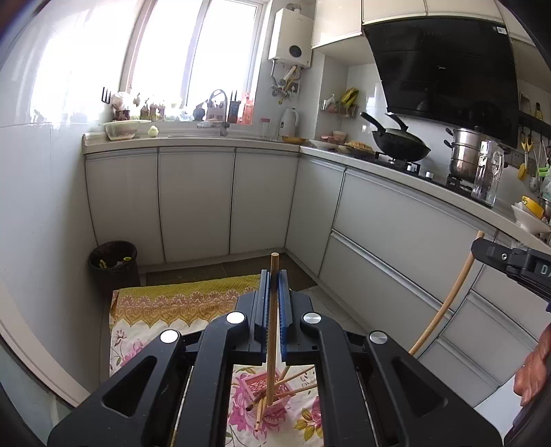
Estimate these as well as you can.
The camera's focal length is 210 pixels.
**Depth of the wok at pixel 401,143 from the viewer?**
81.7 cm

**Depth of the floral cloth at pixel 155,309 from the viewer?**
52.8 cm

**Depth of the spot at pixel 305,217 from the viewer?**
125.4 cm

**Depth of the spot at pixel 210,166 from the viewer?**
101.7 cm

